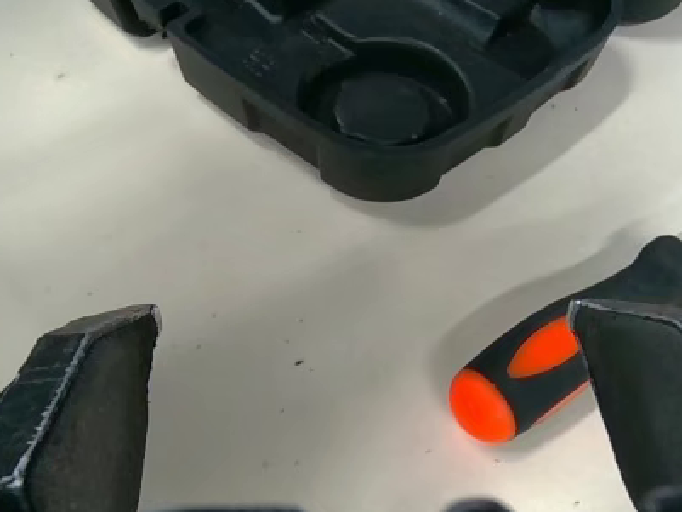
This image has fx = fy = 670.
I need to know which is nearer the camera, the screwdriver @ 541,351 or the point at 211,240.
the screwdriver @ 541,351
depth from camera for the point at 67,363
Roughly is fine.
3 inches
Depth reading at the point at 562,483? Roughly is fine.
7 inches
